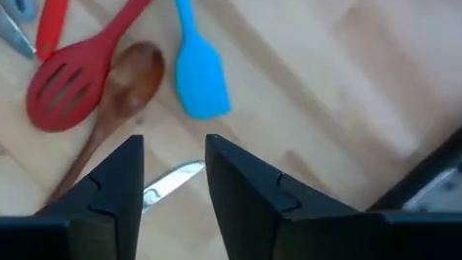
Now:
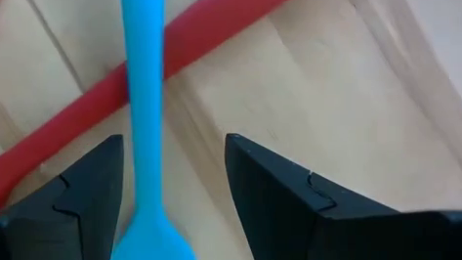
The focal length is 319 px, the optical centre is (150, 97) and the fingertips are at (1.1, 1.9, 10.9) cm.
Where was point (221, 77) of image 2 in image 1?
out of view
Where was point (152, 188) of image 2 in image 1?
[191, 22]
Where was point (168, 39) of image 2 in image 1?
out of view
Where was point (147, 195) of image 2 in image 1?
[189, 30]
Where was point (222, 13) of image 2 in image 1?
out of view
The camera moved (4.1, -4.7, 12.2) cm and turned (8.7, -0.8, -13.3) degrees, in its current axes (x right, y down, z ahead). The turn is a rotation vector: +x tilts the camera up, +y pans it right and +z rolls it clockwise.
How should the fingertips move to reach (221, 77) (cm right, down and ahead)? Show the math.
Match in image 1: out of view, so can't triangulate
Depth: about 14.1 cm
Right of the camera = (x - centre x) * depth / focal length = (221 - 150) * 14.1 / 319 = 3.1 cm
Down from the camera = (y - centre y) * depth / focal length = (77 - 97) * 14.1 / 319 = -0.9 cm
From the fingertips = (right, down, depth) - fingertips = (3.1, -0.9, 14.1) - (1.1, 1.9, 10.9) = (2.0, -2.8, 3.2) cm
Would closing now pinch that exact spot? no
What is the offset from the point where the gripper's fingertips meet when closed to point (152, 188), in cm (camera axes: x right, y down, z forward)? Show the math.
Match in image 1: (191, 22)
Lens distortion: small
Corrected for the turn = (191, 22) rotated by (-8.7, 0.8, 13.3) degrees = (205, 83)
Parallax in y = 83 - 188 = -105 px
Pixels from centre = 83 - 97 = -14 px
Depth = (focal length * move down - pixels from centre * move ahead) / parallax = (319 * (-4.7) - (-14) * 12.2) / (-105) = (-1499.3 - (-170.8)) / (-105) = -1328.5 / (-105) = 12.7 cm
Right of the camera = (x - centre x) * depth / focal length = (152 - 150) * 12.7 / 319 = 0.1 cm
Down from the camera = (y - centre y) * depth / focal length = (188 - 97) * 12.7 / 319 = 3.6 cm
From the fingertips = (right, down, depth) - fingertips = (0.1, 3.6, 12.7) - (1.1, 1.9, 10.9) = (-1.0, 1.7, 1.8) cm
Would closing now pinch that exact spot? no
